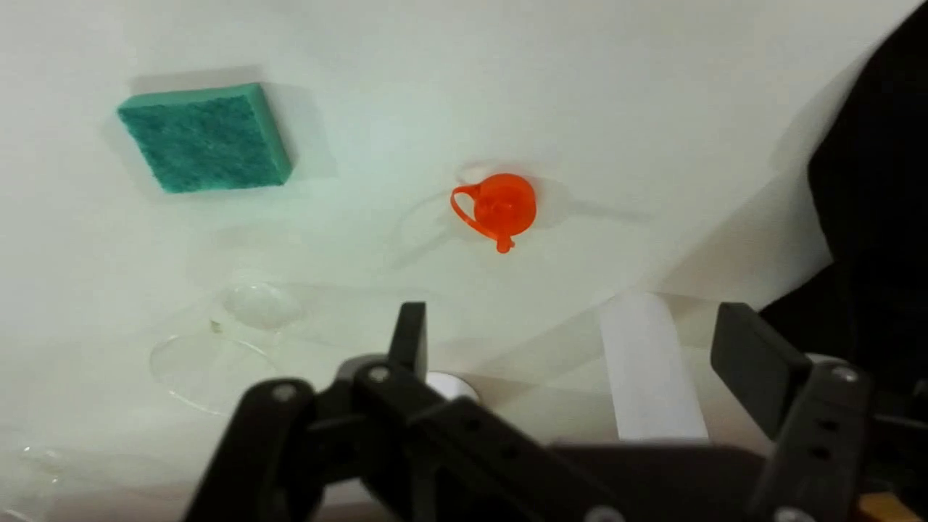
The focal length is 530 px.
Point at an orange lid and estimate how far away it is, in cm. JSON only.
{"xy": [504, 193], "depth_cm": 34.3}
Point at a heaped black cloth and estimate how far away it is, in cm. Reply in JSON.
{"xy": [852, 317], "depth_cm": 34.2}
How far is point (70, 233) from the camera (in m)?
0.40
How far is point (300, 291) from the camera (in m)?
0.42
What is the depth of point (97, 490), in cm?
64.6
